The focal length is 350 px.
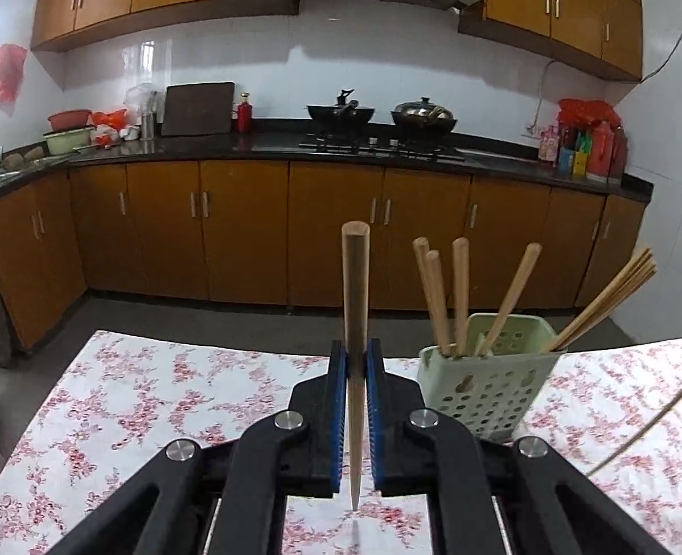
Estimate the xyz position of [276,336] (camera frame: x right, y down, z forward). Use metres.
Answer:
(-0.281, 0.259, 1.512)

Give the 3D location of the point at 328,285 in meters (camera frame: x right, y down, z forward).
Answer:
(-0.055, 0.037, 1.578)

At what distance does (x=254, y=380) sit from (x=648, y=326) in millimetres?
2074

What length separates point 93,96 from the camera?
1.594 meters

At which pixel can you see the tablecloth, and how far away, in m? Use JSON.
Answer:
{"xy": [141, 405], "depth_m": 0.353}

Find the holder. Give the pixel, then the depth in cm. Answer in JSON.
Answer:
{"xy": [488, 388], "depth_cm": 29.5}

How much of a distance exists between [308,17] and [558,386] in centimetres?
194.1

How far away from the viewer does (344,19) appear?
4.932 ft

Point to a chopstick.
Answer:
(356, 302)

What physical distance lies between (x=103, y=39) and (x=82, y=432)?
229.4 cm

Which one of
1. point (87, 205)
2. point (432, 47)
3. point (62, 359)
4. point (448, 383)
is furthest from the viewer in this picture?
point (432, 47)

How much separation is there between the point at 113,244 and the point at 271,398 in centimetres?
150.3

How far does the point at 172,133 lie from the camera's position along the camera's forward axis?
1.670 metres

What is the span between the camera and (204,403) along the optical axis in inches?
14.80

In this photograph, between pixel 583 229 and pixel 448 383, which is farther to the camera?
pixel 583 229

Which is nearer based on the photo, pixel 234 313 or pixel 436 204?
pixel 436 204

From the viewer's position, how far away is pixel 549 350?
10.94 inches

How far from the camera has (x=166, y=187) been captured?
1.338m

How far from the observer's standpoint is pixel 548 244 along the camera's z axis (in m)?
1.497

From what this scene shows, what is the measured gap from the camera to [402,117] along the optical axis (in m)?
1.472
